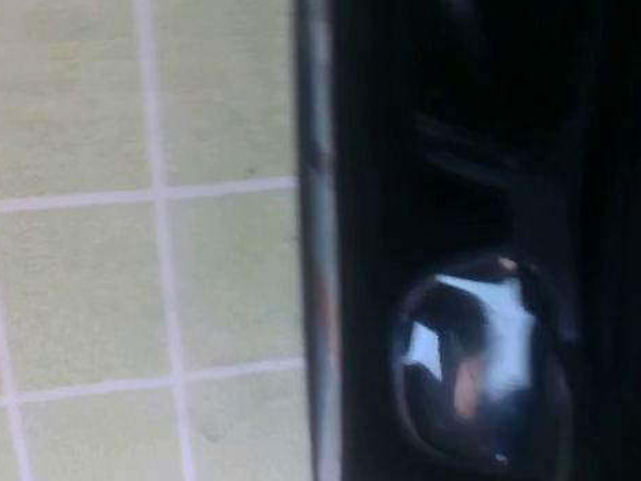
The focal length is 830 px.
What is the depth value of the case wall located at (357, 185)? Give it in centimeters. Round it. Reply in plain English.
It's 17 cm away.
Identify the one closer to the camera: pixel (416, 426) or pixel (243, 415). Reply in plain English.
Closer: pixel (416, 426)
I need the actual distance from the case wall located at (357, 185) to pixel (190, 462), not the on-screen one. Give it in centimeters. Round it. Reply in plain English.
About 9 cm.
